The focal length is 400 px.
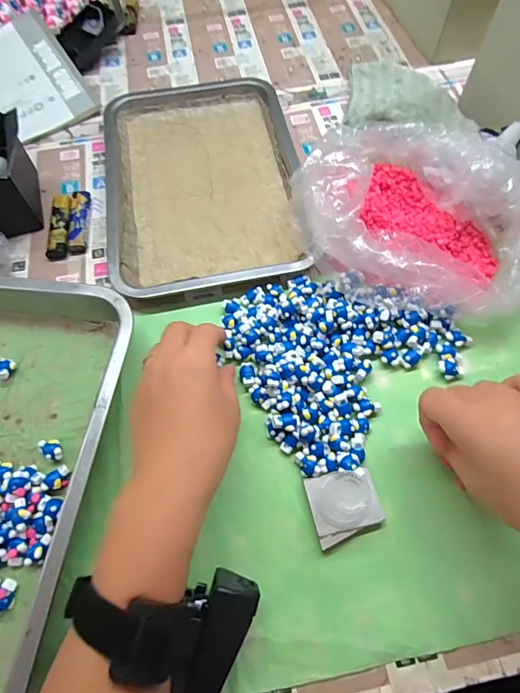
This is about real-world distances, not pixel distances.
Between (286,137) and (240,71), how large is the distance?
0.177 m

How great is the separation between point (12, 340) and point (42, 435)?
0.101m

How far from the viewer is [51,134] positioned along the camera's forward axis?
503 mm

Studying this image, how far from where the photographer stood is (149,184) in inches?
18.07

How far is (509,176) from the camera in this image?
13.82 inches

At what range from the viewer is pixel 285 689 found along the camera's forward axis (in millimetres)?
253

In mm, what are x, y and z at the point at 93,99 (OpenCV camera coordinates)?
(-211, -314, 514)

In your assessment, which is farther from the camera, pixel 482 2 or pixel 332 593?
pixel 482 2

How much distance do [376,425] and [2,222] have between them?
0.424 meters

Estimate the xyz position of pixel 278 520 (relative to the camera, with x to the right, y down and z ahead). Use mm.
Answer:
(13, 127, 295)

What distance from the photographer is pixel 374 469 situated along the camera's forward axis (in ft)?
1.012

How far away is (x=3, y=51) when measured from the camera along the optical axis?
0.543 meters

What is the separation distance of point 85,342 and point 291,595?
0.268 meters

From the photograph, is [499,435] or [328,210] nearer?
[499,435]

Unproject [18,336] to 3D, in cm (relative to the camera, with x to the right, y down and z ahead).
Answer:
(-22.3, -0.9, 37.2)

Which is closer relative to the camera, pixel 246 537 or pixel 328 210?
pixel 246 537

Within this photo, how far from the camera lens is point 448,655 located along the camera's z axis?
0.844 ft

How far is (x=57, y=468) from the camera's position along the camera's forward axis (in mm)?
314

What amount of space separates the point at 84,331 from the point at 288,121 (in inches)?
14.27

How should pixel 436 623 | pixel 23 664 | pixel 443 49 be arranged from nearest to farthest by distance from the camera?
pixel 23 664
pixel 436 623
pixel 443 49

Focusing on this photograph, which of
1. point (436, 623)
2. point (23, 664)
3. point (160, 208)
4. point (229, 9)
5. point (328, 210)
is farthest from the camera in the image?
point (229, 9)

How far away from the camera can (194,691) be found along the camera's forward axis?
231 mm

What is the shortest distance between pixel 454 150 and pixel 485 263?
11.1cm
